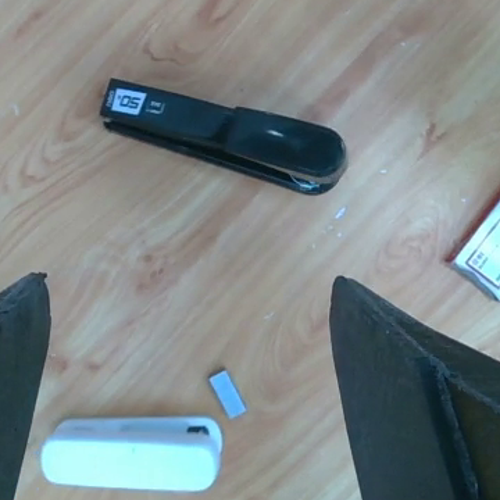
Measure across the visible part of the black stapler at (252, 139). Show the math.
Real size ~ 14.5 cm
Endpoints: (106, 92), (345, 170)
Size in pixels = sqrt((345 - 106)**2 + (170 - 92)**2) = 251 px
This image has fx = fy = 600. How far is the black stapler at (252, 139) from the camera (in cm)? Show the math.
Distance from the camera = focal length * real size / size in pixels = 600 * 14.5 / 251 = 34.7 cm
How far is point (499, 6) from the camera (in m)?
0.380
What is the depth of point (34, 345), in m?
0.133
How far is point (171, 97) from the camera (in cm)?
34.3
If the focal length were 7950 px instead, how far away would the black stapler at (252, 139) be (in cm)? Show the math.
Distance from the camera = focal length * real size / size in pixels = 7950 * 14.5 / 251 = 459.3 cm
